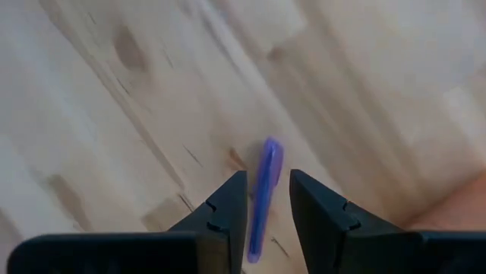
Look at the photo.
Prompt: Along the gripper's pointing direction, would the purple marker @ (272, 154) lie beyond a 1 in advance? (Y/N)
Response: Y

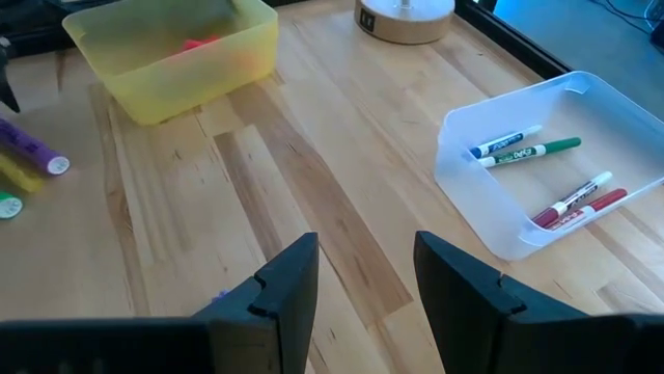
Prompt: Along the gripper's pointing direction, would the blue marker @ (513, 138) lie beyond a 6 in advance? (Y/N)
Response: Y

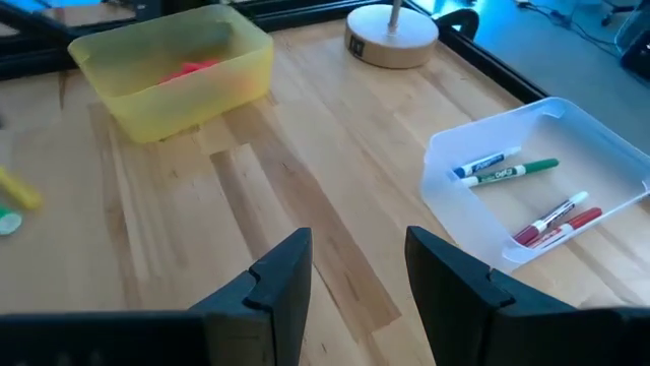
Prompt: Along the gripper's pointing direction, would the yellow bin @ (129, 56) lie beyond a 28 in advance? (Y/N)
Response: N

